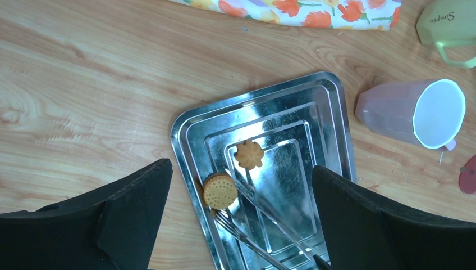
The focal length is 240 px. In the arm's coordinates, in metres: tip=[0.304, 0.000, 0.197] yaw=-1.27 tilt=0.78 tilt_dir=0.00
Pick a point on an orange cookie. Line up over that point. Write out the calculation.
Orange cookie: at (220, 192)
Going straight down, the gripper lands at: (204, 132)
Gap right in the picture: about 0.021 m
Gap up in the picture: about -0.083 m
Picture right, in the arm's axes = (cos(yaw), sin(yaw)) = (cos(-1.27), sin(-1.27)) = (0.296, -0.955)
Picture up, in the arm's axes = (-sin(yaw), cos(yaw)) = (0.955, 0.296)
Move = gap right * picture right + gap up * picture up = 0.021 * (0.296, -0.955) + (-0.083) * (0.955, 0.296) = (-0.073, -0.045) m
Goal = tip + move = (0.304, 0.000) + (-0.073, -0.045) = (0.231, -0.045) m
Length of the move = sqrt((-0.073)^2 + (-0.045)^2) = 0.086 m
Lined up before moving (within 0.02 m)? 0.086 >= 0.02, so no
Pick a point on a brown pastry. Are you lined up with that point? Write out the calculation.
Brown pastry: at (250, 153)
Going straight down, the gripper lands at: (204, 132)
Gap right in the picture: about 0.064 m
Gap up in the picture: about -0.029 m
Picture right, in the arm's axes = (cos(yaw), sin(yaw)) = (cos(-1.27), sin(-1.27)) = (0.296, -0.955)
Picture up, in the arm's axes = (-sin(yaw), cos(yaw)) = (0.955, 0.296)
Move = gap right * picture right + gap up * picture up = 0.064 * (0.296, -0.955) + (-0.029) * (0.955, 0.296) = (-0.009, -0.070) m
Goal = tip + move = (0.304, 0.000) + (-0.009, -0.070) = (0.295, -0.070) m
Length of the move = sqrt((-0.009)^2 + (-0.070)^2) = 0.071 m
Lined up (within 0.02 m)? 0.071 >= 0.02, so no
